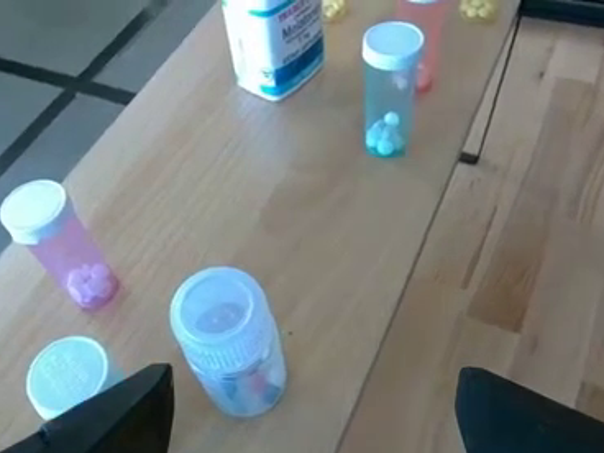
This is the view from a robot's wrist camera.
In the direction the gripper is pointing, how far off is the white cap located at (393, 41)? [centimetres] Approx. 16.4 centimetres.
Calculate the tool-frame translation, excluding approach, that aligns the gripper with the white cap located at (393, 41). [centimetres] Move 4.0 centimetres to the right and 8.3 centimetres up.
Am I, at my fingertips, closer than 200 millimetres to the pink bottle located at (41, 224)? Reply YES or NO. YES
